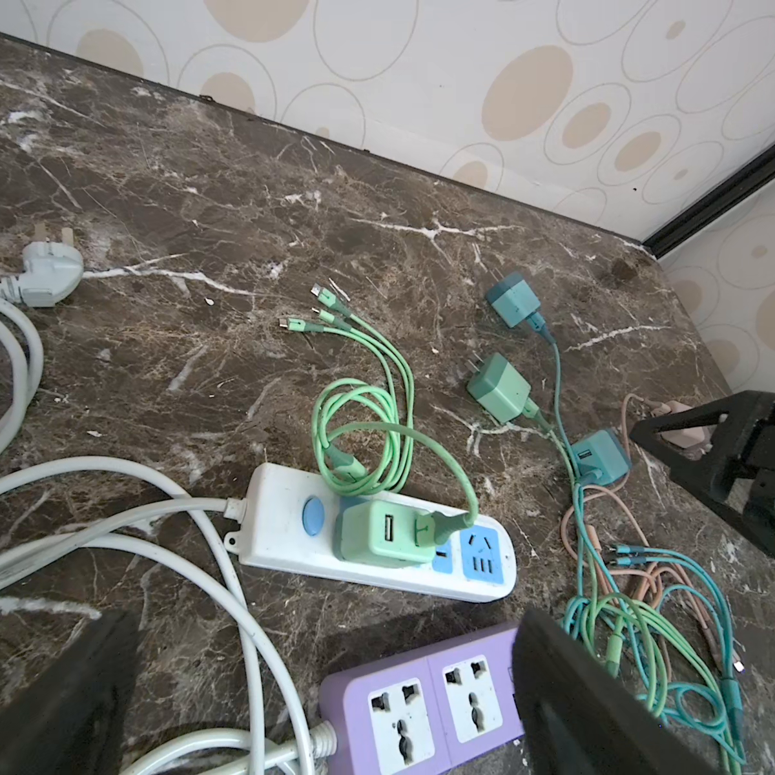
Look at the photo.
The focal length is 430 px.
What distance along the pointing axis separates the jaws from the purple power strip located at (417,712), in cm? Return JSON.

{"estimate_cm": 7.2}

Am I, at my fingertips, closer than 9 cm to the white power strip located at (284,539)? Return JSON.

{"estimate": false}

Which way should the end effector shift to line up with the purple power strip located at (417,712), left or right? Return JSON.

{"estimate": "right"}

